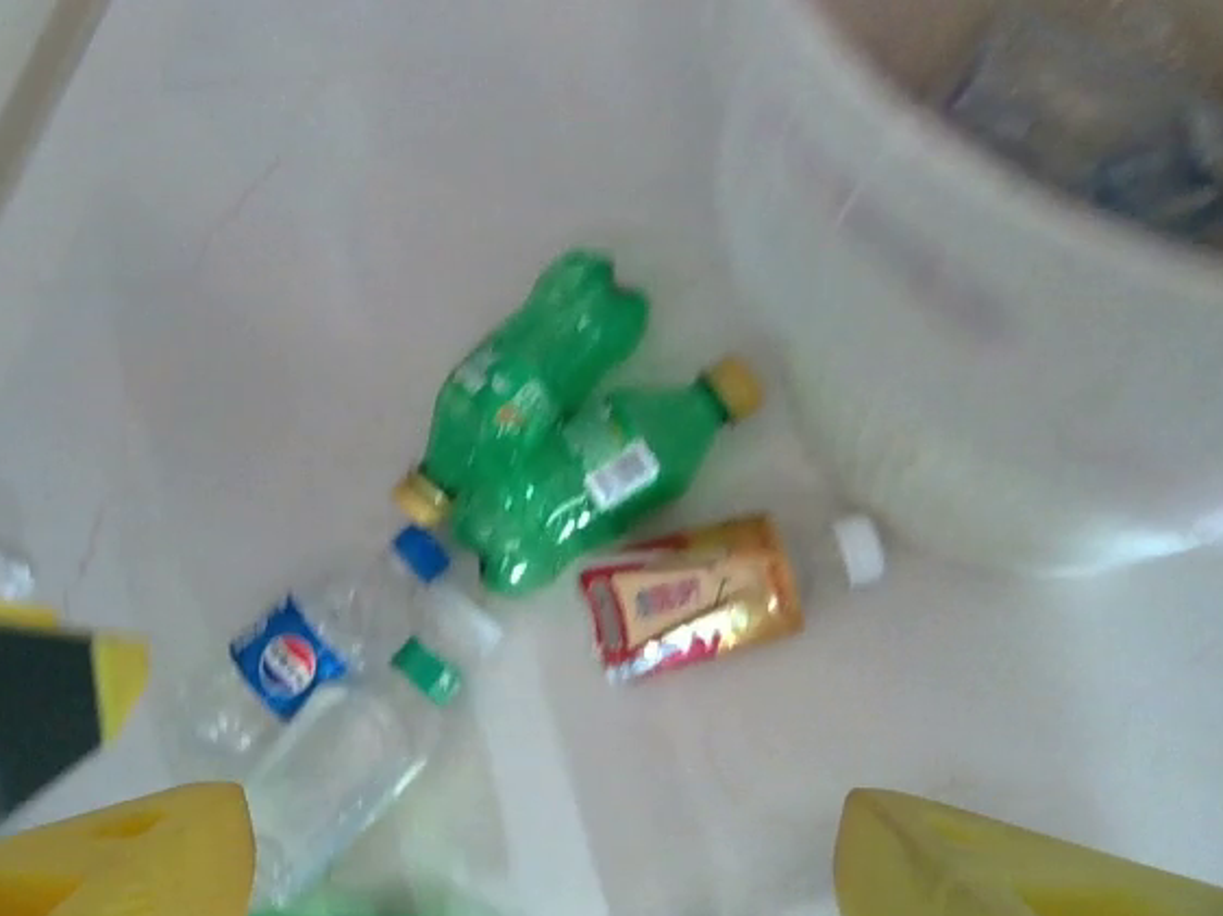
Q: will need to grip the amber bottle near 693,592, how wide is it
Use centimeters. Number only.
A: 5.5
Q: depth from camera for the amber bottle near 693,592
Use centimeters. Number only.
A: 36.8
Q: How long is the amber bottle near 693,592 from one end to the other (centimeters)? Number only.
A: 12.9
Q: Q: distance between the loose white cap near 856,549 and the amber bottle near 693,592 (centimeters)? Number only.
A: 7.3
